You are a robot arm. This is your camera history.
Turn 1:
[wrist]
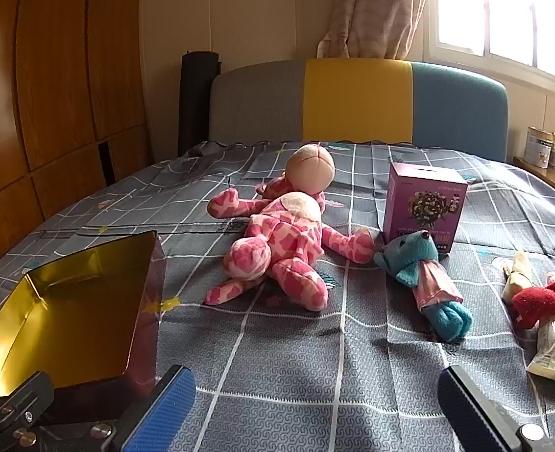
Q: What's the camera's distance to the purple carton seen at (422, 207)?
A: ~37.6 centimeters
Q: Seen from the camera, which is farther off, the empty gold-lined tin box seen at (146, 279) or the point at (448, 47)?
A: the point at (448, 47)
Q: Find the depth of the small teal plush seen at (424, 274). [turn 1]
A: ~30.1 centimeters
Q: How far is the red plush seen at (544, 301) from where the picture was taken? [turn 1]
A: ~22.4 centimeters
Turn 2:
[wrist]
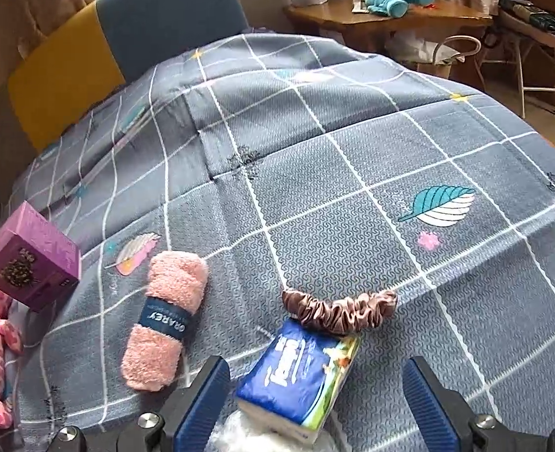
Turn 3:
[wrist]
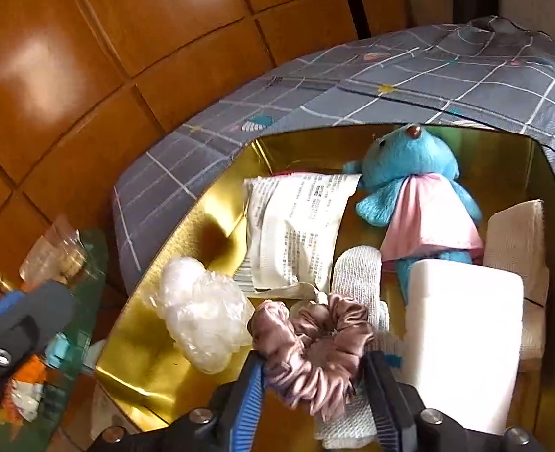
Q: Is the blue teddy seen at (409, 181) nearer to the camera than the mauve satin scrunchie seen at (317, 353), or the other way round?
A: the mauve satin scrunchie
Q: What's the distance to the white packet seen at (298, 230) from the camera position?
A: ~18.5 centimeters
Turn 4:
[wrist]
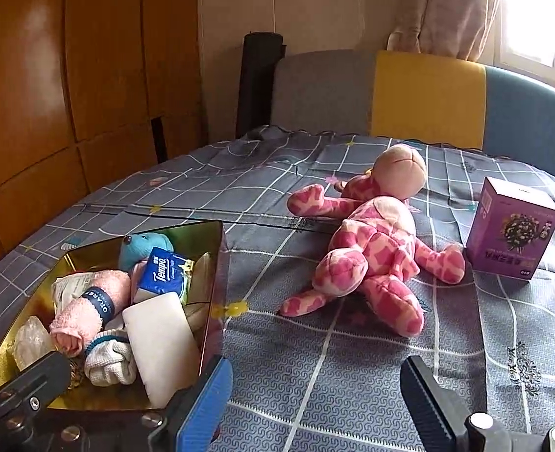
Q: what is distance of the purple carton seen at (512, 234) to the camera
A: ~29.0 centimeters
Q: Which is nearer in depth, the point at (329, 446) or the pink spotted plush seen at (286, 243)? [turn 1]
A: the point at (329, 446)
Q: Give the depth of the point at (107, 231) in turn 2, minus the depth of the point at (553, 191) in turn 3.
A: 23.4 centimeters
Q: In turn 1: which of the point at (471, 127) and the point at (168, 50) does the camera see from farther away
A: the point at (168, 50)
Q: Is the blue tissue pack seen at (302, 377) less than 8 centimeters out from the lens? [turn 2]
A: no
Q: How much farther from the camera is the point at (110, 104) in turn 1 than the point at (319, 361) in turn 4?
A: 93.1 centimeters
